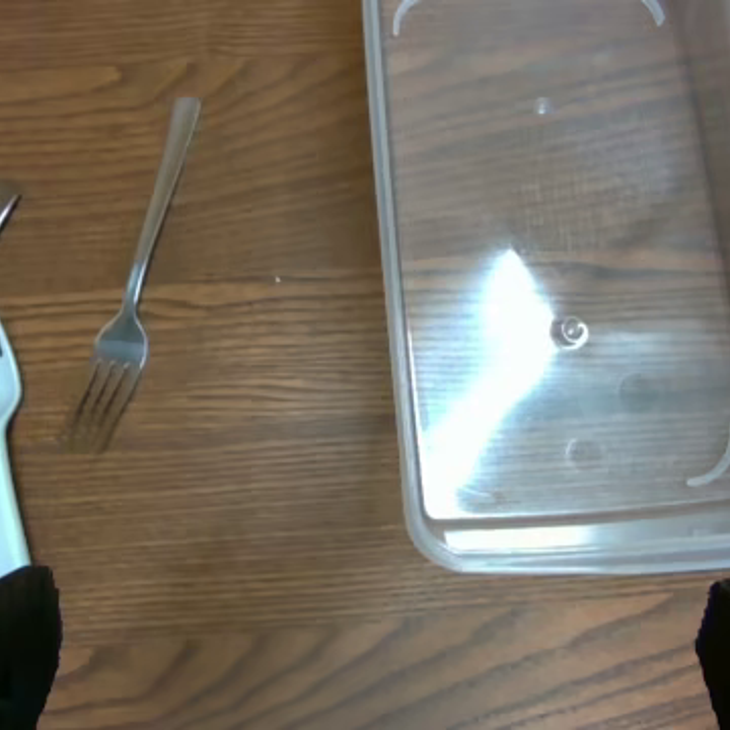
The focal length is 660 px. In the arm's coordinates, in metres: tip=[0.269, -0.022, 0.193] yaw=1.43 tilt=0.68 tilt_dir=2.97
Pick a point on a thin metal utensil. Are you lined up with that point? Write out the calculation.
Thin metal utensil: pixel (118, 363)
Where the gripper would land if lowered straight down: (364, 544)
Error right in the picture ≈ -0.115 m
Error up in the picture ≈ 0.080 m
Picture right, in the arm's axes = (cos(yaw), sin(yaw)) = (cos(1.43), sin(1.43)) = (0.140, 0.990)
Picture up, in the arm's axes = (-sin(yaw), cos(yaw)) = (-0.990, 0.140)
Move = error right × picture right + error up × picture up = -0.115 × (0.140, 0.990) + 0.080 × (-0.990, 0.140) = (-0.095, -0.103) m
Target = tip + move = (0.269, -0.022) + (-0.095, -0.103) = (0.174, -0.125) m
Length of the move = √((-0.095)² + (-0.103)²) = 0.140 m
Lined up (within 0.02 m)? 0.140 ≥ 0.02, so no
